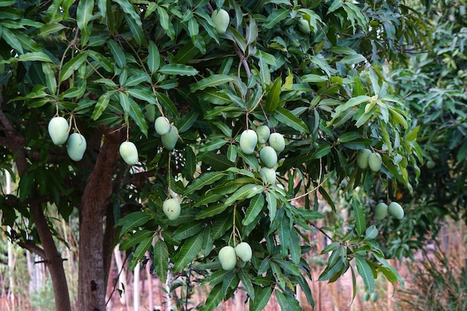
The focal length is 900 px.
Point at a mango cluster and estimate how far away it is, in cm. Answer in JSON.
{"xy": [264, 151], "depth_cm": 305.2}
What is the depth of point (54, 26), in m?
3.031
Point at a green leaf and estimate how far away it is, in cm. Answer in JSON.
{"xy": [211, 82], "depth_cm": 311.7}
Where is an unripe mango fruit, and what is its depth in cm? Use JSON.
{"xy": [58, 130], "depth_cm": 292.0}
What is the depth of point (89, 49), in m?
3.050
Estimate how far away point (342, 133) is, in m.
3.325
